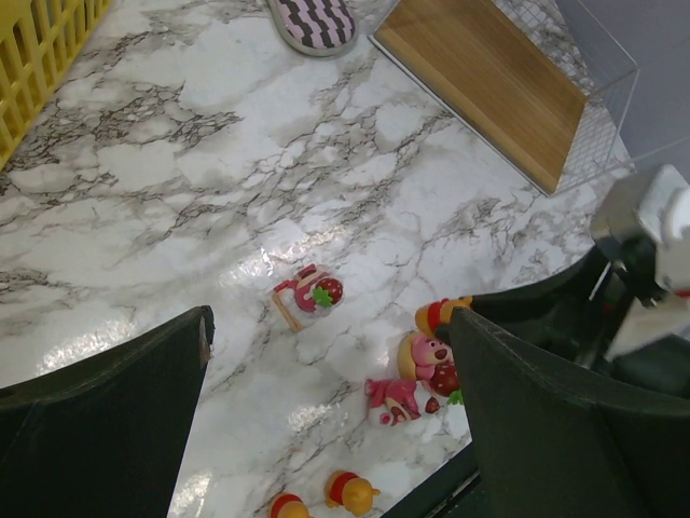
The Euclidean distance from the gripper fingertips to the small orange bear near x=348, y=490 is 23.3 cm.
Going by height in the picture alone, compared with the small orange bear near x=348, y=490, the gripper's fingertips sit higher.
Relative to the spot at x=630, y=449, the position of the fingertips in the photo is higher.
